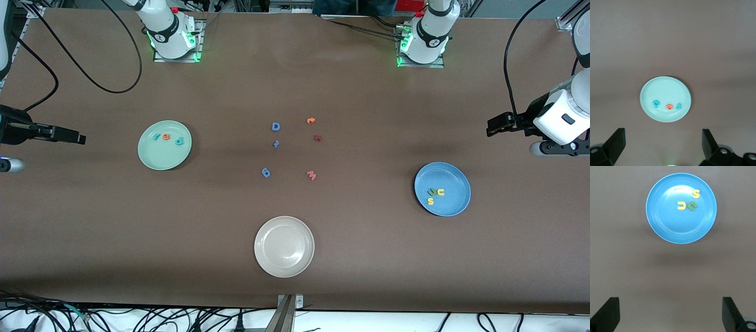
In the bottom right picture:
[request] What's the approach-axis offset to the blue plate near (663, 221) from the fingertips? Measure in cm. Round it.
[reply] 35 cm
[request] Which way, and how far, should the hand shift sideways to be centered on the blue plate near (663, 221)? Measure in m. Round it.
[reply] left 0.04 m
